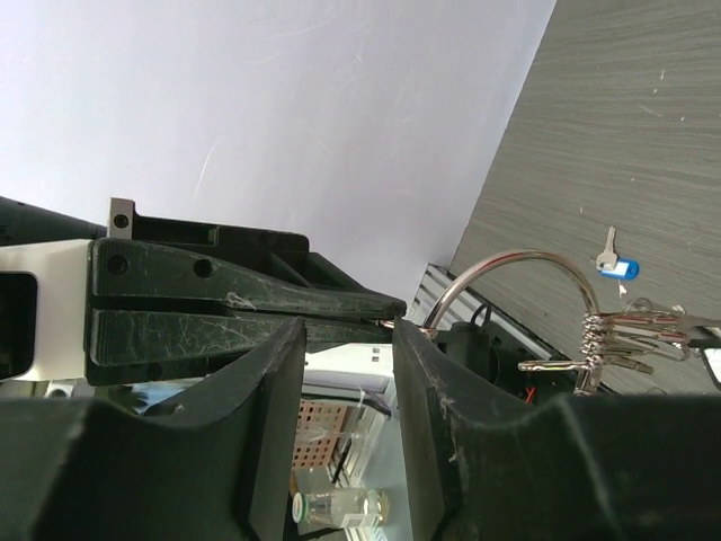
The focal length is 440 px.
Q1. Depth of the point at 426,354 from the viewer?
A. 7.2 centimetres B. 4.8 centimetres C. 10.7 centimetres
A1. C.

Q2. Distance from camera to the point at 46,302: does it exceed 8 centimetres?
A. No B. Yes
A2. B.

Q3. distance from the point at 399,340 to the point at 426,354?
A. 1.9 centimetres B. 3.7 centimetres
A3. A.

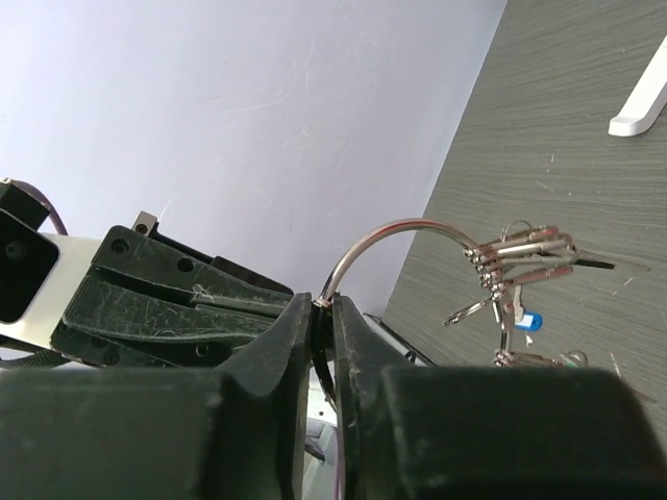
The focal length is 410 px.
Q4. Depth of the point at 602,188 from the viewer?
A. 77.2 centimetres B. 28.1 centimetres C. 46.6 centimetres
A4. C.

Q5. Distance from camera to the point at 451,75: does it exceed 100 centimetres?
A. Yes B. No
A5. B.

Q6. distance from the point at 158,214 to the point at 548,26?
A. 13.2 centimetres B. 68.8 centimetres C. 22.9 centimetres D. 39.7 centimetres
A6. B.

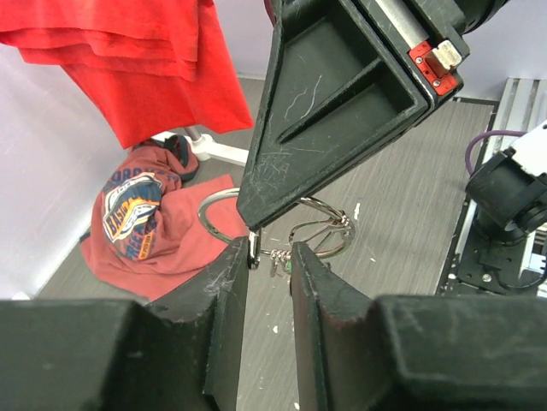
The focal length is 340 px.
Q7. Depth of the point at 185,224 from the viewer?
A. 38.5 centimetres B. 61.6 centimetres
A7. B.

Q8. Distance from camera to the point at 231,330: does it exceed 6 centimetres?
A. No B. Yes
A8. B.

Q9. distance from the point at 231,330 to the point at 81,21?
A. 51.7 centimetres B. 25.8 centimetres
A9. A.

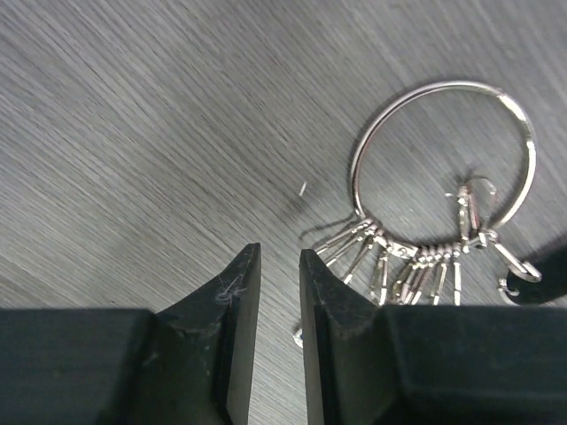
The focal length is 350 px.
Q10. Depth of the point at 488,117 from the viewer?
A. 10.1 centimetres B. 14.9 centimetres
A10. B.

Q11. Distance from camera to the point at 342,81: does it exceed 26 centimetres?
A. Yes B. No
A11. B.

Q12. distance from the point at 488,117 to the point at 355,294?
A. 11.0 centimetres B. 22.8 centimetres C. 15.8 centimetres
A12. A.

